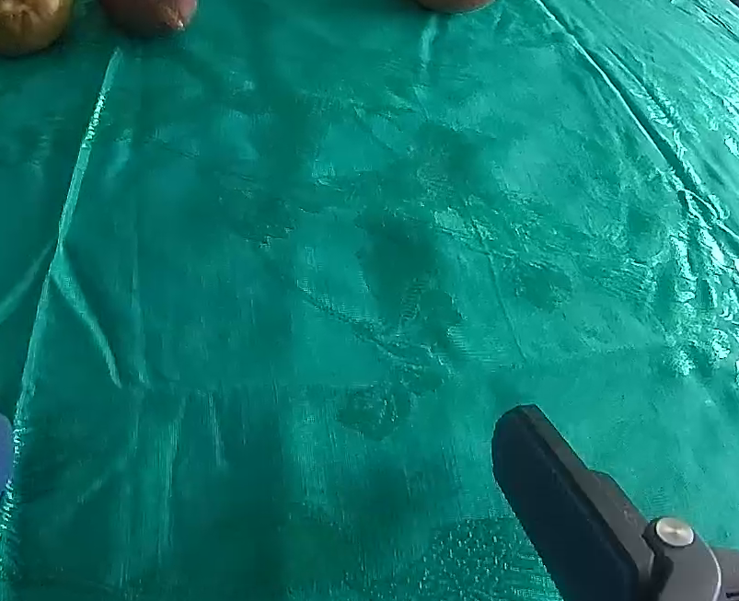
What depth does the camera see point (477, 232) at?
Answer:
That's 16.9 cm.
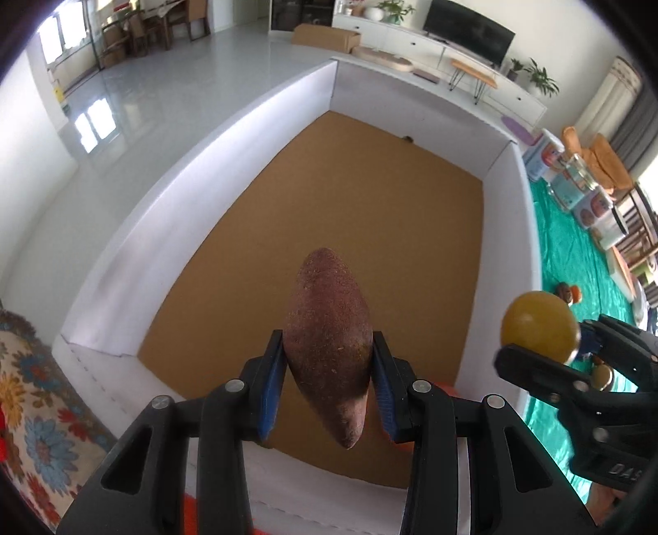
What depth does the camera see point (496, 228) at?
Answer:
That's 25.3 cm.
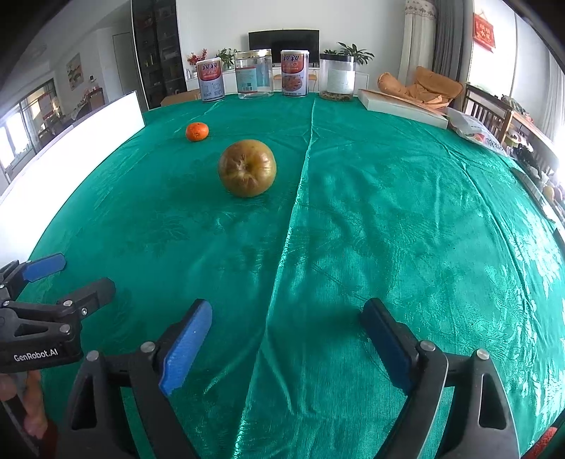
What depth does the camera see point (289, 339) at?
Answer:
That's 10.7 cm.
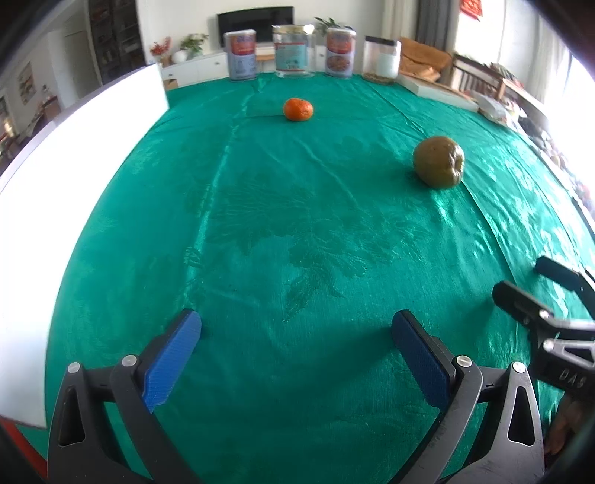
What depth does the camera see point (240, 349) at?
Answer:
That's 10.4 cm.
